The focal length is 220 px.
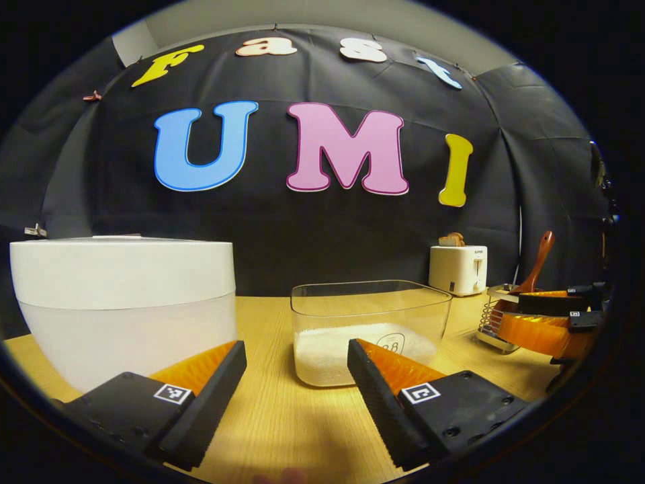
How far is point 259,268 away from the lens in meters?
0.578

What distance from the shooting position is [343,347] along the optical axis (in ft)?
0.639

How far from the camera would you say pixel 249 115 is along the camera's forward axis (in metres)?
0.501

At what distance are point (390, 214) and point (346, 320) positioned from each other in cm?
48.4

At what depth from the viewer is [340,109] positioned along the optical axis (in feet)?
1.745

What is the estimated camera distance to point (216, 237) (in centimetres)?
54.0

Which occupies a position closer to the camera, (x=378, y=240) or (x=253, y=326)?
(x=253, y=326)

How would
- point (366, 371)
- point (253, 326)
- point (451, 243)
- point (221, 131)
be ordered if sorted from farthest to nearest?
point (451, 243) > point (221, 131) > point (253, 326) > point (366, 371)

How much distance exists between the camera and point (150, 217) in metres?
0.483

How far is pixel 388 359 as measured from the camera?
0.355ft

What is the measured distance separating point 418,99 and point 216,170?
746mm

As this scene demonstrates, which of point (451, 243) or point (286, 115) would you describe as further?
point (451, 243)

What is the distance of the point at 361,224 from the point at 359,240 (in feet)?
0.165

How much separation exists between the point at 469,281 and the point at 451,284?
6.3cm

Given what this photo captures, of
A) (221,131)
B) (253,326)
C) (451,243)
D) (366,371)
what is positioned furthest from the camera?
(451,243)

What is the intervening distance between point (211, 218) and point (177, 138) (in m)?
0.319

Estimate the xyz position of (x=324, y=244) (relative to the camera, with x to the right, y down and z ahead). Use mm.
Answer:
(5, 7, 596)

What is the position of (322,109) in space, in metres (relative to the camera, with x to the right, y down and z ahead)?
(0.012, -0.438, 0.522)

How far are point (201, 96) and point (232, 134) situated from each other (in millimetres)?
247

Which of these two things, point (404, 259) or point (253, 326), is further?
point (404, 259)

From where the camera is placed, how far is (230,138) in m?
0.499

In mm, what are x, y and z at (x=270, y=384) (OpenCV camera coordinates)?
(-57, 196, 202)

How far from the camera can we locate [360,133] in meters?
0.545
